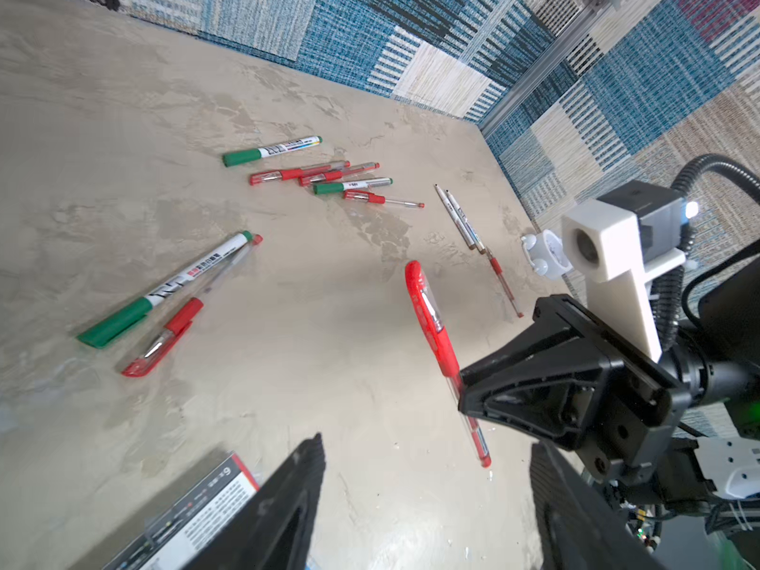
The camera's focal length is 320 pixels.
hmm, the red pen at pixel (161, 340)... left of my hand or right? Answer: left
From where this photo was taken, how far away is the red pen at pixel (161, 340) (m)? Digits only. Answer: 0.236
Tell me if the green-capped marker at pixel (161, 291) is further right than the fingers. (yes/no) Answer: no
How far ahead, along the approach direction, is the green-capped marker at pixel (161, 291) from the gripper fingers (m)? Digits only. Answer: 0.157
